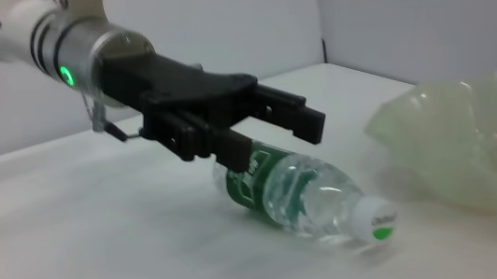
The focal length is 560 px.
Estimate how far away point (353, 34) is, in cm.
86.2
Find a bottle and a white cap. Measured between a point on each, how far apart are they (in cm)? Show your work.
Bottle: pixel (306, 195), depth ~ 42.6 cm
White cap: pixel (373, 219), depth ~ 38.7 cm
Gap across the image ~ 4.2 cm
Depth gap = 42.6 - 38.7 = 3.9 cm
Straight-line distance = sqrt(gap across the image**2 + depth gap**2) = sqrt(4.2**2 + 3.9**2) = 5.7 cm
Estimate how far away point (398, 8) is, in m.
0.741
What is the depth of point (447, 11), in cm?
65.8
